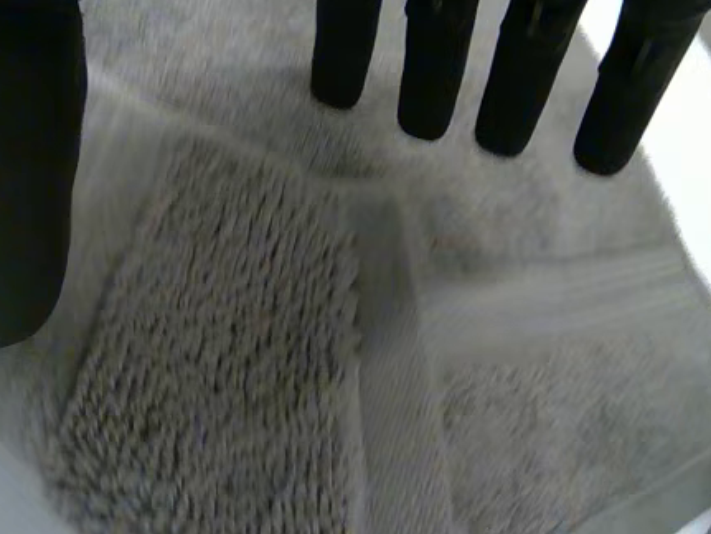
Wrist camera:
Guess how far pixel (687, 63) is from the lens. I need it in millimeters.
From the lens, pixel (687, 63) is about 477 millimeters away.
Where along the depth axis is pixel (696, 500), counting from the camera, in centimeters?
The camera sees pixel (696, 500) at a depth of 22.9 centimeters.
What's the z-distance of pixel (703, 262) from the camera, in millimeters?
The camera is separated from pixel (703, 262) by 324 millimeters.
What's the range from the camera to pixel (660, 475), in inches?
From the lens, pixel (660, 475) is about 8.6 inches away.
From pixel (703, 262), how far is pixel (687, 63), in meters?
The distance from pixel (703, 262) to pixel (687, 63) is 0.219 meters.
